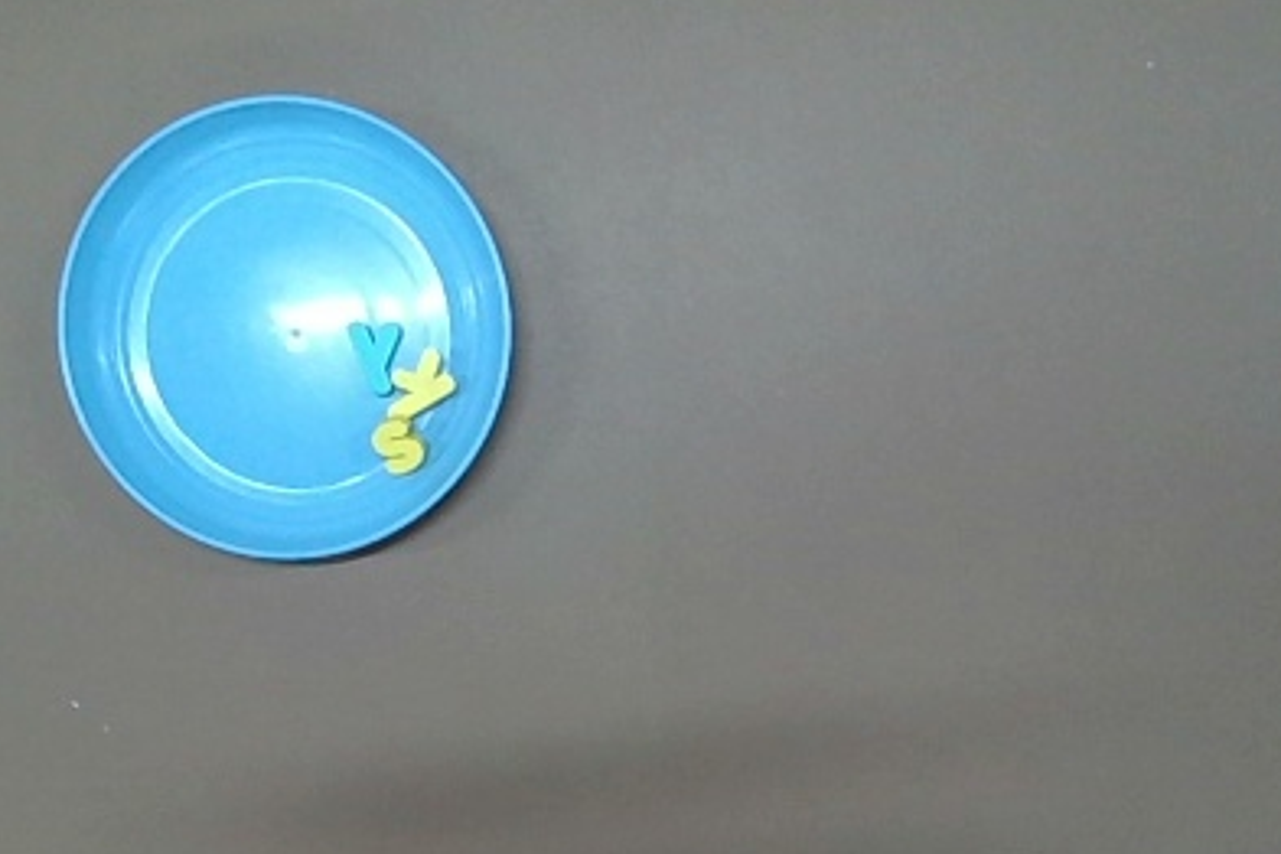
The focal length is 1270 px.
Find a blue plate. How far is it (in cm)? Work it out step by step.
Location: (268, 278)
Edges: (285, 99), (285, 559)
Size in the image = 559 - 99 = 460 px
True size: about 19.9 cm
Depth = focal length * true size / size in the image = 1270 * 19.9 / 460 = 54.9 cm
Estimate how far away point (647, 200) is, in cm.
55.8
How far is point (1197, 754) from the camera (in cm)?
57.7
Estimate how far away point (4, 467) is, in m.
0.583
